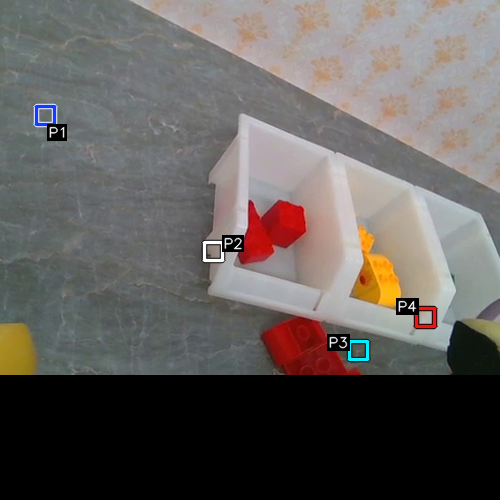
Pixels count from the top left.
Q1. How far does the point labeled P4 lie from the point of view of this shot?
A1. Roughly 44.2 centimetres.

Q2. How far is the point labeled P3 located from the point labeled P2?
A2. Roughly 18.7 centimetres.

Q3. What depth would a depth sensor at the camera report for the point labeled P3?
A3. Roughly 43.8 centimetres.

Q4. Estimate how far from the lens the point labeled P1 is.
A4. Roughly 41.2 centimetres.

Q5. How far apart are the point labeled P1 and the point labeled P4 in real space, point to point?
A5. Roughly 43.9 centimetres.

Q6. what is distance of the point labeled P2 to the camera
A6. Roughly 39.3 centimetres.

